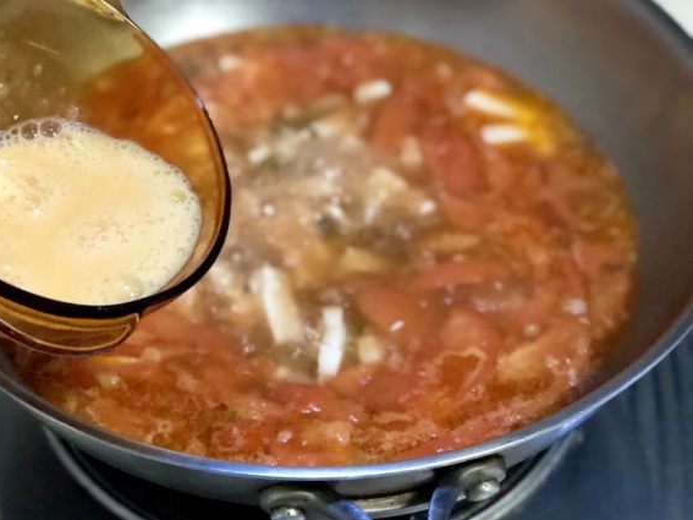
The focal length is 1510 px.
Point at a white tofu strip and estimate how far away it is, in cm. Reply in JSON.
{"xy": [278, 305], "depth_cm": 55.4}
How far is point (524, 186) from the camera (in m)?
0.600
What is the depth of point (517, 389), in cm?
52.5
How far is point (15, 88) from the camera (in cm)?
49.1
